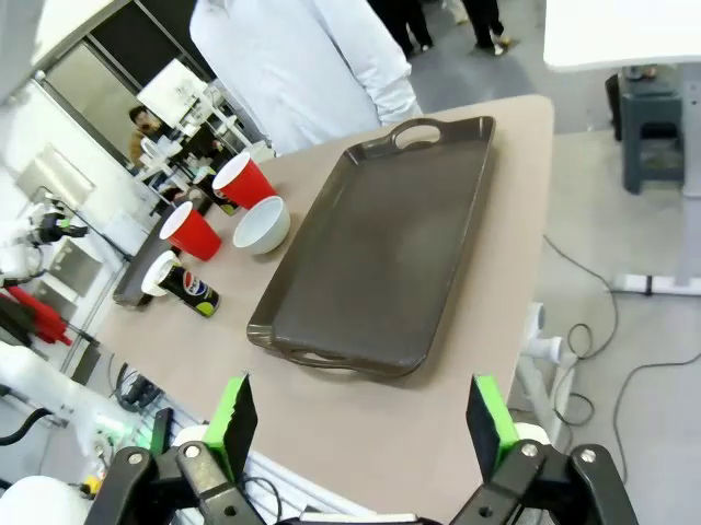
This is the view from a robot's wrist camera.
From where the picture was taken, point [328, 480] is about 0.36 m away.
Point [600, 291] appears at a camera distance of 1.14 m.
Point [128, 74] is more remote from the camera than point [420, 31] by 0.53 m.
